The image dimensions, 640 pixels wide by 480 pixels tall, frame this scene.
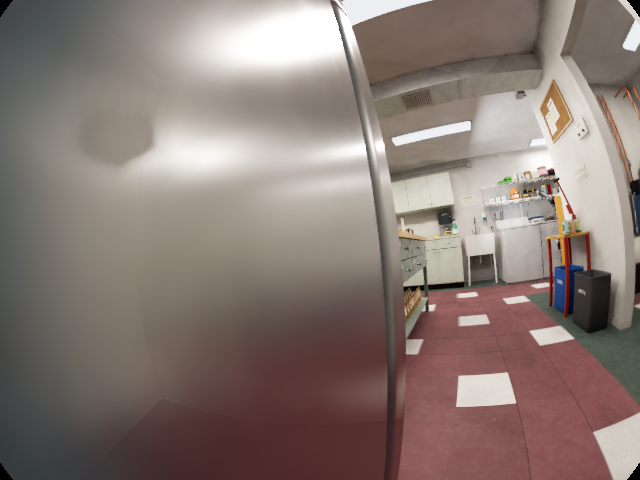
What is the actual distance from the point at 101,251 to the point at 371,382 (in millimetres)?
133

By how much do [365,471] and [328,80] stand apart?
9.62 inches

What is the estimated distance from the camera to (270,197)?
0.215 ft

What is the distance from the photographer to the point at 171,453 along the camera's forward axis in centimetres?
2.7

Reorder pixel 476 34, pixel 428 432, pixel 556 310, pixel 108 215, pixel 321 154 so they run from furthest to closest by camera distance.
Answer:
pixel 556 310 > pixel 476 34 > pixel 428 432 > pixel 321 154 > pixel 108 215

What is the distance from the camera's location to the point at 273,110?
70 mm

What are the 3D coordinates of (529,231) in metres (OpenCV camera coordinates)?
(3.295, -0.134, 2.658)

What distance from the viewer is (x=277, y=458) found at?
0.160 feet

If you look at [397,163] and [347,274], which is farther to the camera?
[397,163]

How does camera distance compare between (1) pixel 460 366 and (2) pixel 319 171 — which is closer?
(2) pixel 319 171

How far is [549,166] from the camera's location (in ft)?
9.376

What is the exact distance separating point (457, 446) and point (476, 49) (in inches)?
106.51

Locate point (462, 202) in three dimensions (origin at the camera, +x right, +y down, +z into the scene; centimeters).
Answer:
(275.4, -72.5, 393.0)

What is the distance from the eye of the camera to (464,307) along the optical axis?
7.607 feet

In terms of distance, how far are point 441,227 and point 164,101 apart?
4.775m

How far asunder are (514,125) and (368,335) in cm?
414.1

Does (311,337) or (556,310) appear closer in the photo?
(311,337)

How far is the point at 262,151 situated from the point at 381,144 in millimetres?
158

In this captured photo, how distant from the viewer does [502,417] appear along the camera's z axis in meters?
0.562

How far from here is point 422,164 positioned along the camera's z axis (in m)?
4.236

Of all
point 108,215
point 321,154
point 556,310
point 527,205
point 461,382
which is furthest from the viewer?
point 527,205

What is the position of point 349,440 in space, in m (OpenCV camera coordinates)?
(0.015, 0.099, 0.085)

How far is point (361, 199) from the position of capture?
0.417ft
